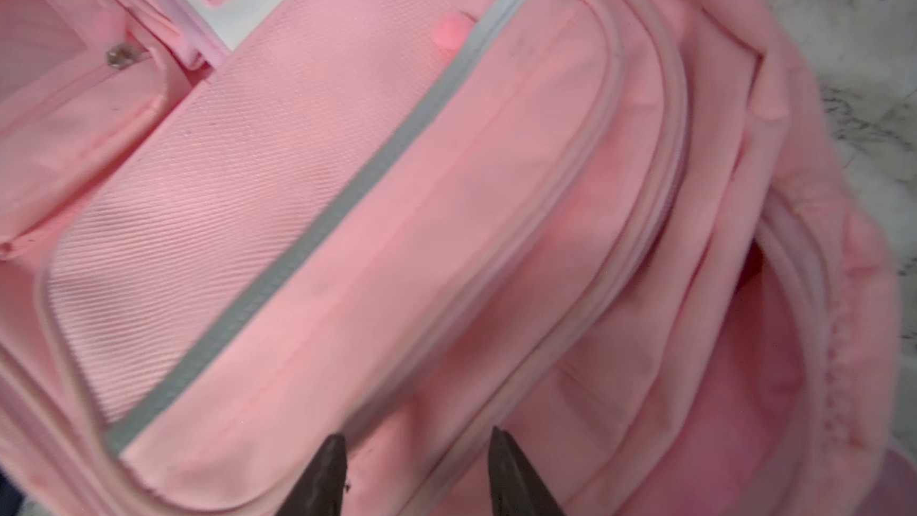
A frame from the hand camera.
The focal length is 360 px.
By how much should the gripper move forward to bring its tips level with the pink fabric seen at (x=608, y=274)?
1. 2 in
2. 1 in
2.
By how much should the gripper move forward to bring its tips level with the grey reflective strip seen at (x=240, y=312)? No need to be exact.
1 in
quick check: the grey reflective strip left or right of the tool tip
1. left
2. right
1.
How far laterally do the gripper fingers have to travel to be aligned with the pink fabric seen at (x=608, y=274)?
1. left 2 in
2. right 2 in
2.
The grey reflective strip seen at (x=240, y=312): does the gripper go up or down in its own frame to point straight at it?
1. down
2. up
2.
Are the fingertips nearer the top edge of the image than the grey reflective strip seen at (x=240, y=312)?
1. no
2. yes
1.
